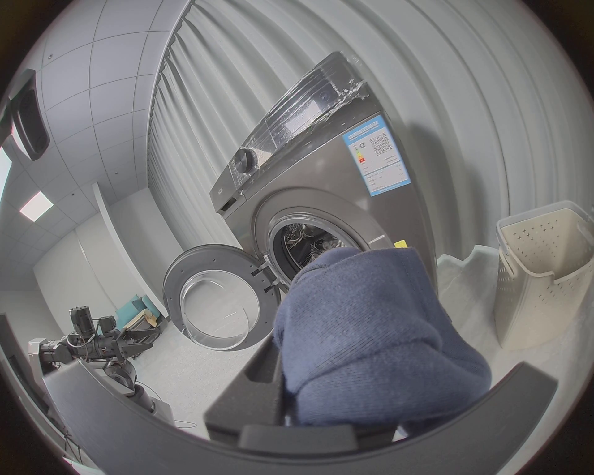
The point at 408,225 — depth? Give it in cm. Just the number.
23.6
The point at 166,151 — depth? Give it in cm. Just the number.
166.8
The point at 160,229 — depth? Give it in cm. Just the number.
312.9
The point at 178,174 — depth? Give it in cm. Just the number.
172.5
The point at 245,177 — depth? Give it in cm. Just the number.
37.9
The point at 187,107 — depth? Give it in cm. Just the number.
104.1
